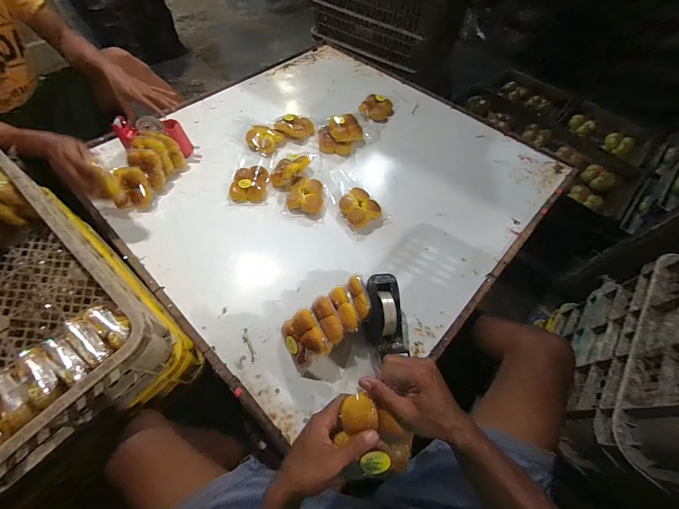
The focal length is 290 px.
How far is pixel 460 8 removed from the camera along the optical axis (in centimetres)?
137.4

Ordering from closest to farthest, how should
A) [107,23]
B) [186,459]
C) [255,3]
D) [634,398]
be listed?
[634,398], [186,459], [107,23], [255,3]

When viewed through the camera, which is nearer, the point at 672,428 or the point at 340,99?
the point at 672,428

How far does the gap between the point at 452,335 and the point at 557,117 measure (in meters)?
1.522

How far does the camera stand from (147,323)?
0.448 metres

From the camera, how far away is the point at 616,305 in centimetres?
55.4

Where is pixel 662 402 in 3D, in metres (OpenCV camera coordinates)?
(0.402, 0.184, 0.357)

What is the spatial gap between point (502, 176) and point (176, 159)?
1050 millimetres

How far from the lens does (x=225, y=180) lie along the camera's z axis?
89.9 cm

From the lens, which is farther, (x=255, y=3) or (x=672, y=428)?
(x=255, y=3)

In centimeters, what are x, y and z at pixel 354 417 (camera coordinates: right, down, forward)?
(1.9, 21.1, 37.3)

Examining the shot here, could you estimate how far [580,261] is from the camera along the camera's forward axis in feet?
3.417

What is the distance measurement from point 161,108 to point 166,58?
1.280m

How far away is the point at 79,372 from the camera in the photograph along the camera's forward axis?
0.414 meters

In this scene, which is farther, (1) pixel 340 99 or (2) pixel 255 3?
(2) pixel 255 3

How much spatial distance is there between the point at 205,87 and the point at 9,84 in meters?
0.955

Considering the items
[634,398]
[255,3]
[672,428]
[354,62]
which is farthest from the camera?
[255,3]

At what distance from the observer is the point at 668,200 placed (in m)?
0.859

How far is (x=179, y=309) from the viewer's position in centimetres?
69.6

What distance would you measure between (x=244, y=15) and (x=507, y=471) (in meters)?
2.489

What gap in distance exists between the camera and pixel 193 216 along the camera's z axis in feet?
2.762

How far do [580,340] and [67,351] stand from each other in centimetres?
91.5

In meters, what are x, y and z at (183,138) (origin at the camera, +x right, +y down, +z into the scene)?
(-0.512, -0.382, 0.944)
